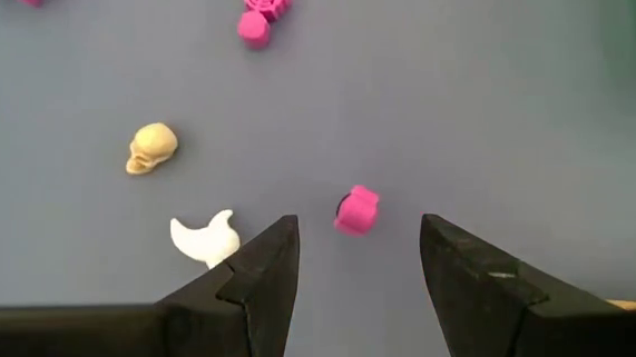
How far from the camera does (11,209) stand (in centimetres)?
16.5

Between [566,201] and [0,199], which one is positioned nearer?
[566,201]

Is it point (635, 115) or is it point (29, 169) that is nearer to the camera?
point (635, 115)

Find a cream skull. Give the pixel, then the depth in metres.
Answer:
[150,148], 0.146 metres

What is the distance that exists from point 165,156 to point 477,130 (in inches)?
5.06

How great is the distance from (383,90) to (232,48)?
6.7cm

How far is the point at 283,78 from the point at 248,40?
0.066 feet

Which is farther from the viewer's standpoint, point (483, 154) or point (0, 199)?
point (0, 199)

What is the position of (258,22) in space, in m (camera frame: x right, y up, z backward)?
(-0.023, 0.062, -0.142)

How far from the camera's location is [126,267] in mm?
160

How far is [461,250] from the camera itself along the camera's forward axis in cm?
8.1

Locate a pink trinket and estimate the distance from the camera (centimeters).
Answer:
[356,211], 11.7 centimeters

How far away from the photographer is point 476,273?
7.5 cm

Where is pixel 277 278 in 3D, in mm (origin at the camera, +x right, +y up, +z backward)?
(-8, -20, -73)

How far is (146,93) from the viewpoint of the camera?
158 millimetres

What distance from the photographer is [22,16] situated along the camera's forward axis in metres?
0.163

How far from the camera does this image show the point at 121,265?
16.0 cm

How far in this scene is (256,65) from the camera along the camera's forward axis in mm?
153

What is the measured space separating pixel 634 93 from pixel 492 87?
55 millimetres
